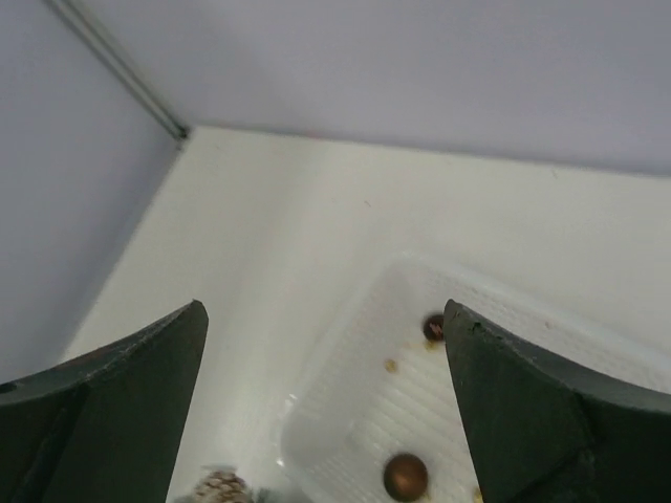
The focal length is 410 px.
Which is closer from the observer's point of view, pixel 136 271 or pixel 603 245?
pixel 603 245

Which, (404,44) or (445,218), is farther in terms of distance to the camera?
(445,218)

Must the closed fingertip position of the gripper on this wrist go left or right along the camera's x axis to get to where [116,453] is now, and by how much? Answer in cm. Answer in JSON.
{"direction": "left", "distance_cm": 4.2}

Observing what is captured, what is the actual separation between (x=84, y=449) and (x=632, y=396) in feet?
0.321

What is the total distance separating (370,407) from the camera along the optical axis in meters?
0.487

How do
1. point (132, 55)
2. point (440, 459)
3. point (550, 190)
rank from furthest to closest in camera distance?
point (132, 55)
point (550, 190)
point (440, 459)

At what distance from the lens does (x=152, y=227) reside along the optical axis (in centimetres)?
72.3

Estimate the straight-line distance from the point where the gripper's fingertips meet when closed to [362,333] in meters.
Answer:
0.323

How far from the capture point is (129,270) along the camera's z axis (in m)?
0.695

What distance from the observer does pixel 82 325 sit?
676mm

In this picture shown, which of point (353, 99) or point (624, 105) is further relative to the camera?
point (353, 99)

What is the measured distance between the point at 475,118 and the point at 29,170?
26.06 inches

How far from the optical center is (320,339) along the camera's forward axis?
545 millimetres

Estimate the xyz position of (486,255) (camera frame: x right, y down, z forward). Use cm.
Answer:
(19.5, 0.0, 52.8)

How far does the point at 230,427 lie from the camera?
1.736 feet

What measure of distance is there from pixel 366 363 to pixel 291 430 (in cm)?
12.0

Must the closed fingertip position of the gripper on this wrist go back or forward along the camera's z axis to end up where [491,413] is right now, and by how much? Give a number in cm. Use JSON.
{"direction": "back", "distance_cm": 4.3}

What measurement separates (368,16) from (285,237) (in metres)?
0.317

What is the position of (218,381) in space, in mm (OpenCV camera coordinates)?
(-160, 174, 560)

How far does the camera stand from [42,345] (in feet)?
2.282

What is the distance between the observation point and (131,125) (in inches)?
29.82

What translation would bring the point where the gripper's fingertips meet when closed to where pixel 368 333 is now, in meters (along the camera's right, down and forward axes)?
(0.042, 0.070, 0.323)

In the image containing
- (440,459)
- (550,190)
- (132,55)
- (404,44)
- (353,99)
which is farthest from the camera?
(132,55)

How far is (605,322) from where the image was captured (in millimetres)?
455

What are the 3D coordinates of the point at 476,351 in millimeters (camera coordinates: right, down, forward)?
(40, 28, 117)

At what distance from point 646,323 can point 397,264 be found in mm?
278

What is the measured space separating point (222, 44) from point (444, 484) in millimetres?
632
